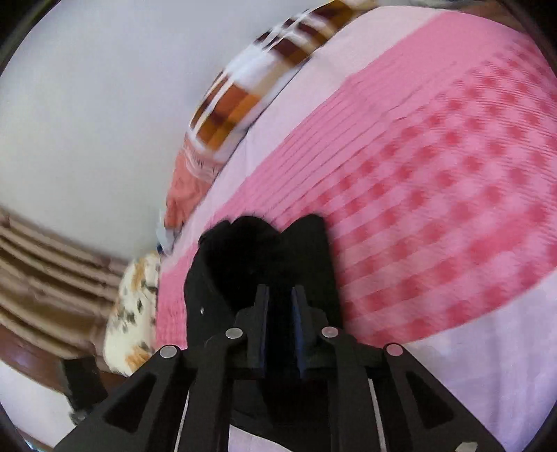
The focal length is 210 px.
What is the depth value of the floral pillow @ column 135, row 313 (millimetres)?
723 millimetres
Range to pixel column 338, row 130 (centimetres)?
20.6 centimetres
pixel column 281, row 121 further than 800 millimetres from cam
no
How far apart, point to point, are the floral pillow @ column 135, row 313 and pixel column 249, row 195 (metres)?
0.790 metres
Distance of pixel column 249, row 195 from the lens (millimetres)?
333 millimetres
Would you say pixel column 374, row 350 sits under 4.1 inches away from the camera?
yes
